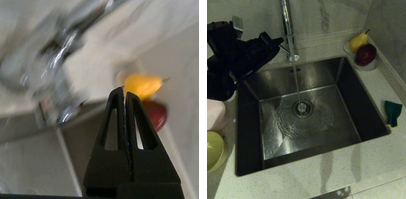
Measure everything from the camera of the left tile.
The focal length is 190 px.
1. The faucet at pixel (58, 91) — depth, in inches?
9.0 in.
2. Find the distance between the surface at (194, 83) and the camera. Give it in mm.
486 mm.
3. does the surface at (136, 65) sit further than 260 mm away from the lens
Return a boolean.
True
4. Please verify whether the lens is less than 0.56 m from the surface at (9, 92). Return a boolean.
True
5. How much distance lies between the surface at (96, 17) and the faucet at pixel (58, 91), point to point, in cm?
9.5 cm.
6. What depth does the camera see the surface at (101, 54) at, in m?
0.422 m.
